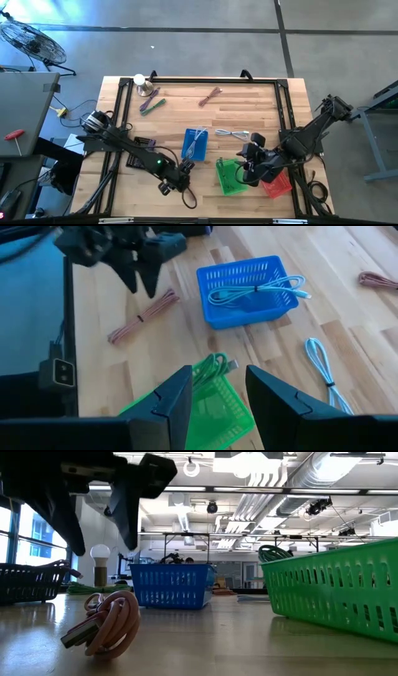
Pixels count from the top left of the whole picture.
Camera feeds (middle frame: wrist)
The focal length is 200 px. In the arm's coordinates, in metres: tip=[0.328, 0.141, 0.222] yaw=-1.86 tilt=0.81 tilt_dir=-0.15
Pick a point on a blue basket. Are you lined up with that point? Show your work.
Blue basket: at (248, 290)
Going straight down, the gripper lands at: (230, 412)
Error right in the picture ~ 0.046 m
Error up in the picture ~ 0.206 m
Picture right, in the arm's axes = (cos(yaw), sin(yaw)) = (cos(-1.86), sin(-1.86)) = (-0.285, -0.958)
Picture up, in the arm's axes = (-sin(yaw), cos(yaw)) = (0.958, -0.285)
Move = error right * picture right + error up * picture up = 0.046 * (-0.285, -0.958) + 0.206 * (0.958, -0.285) = (0.184, -0.103) m
Goal = tip + move = (0.328, 0.141) + (0.184, -0.103) = (0.512, 0.038) m
Distance to move = sqrt(0.184**2 + (-0.103)**2) = 0.211 m
Lined up (within 0.02 m)? 0.211 >= 0.02, so no
